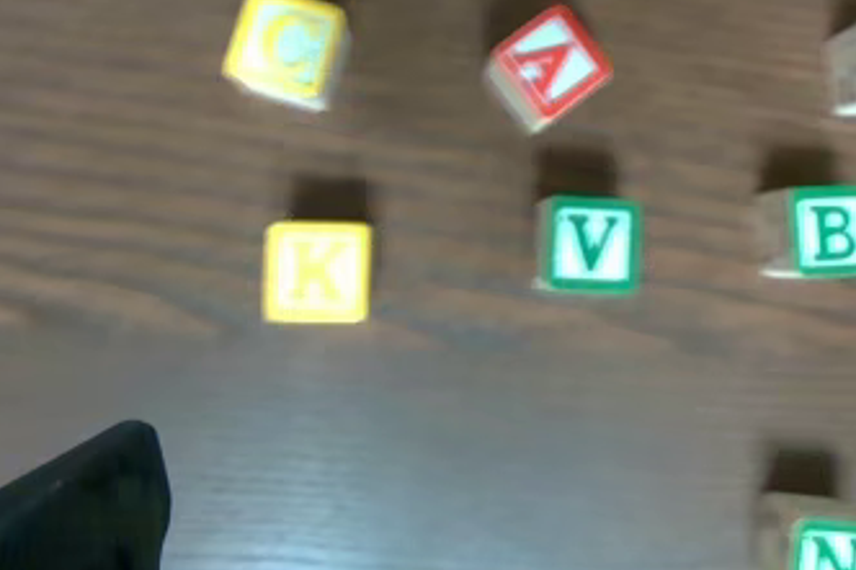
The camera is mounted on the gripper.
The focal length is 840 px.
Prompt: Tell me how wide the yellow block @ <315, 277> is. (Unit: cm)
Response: about 3.2 centimetres

